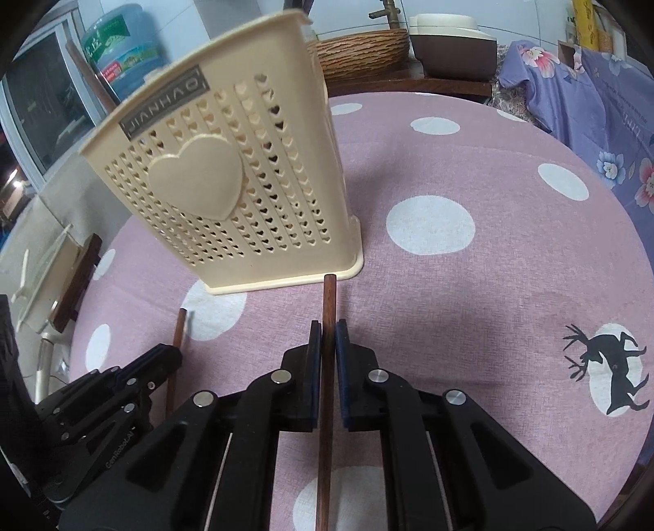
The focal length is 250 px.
**Question:** I want to know how far the spot at [338, 428] is from the camera. Give it in centimetres. Just the number.
**Answer:** 11.2

**Question:** depth check: the spot at [296, 88] beyond the spot at [461, 254]?
**Answer:** Nope

**Question:** What distance is the spot at [301, 76] from the camera at, in centimetres? Just the number.
**Answer:** 7.3

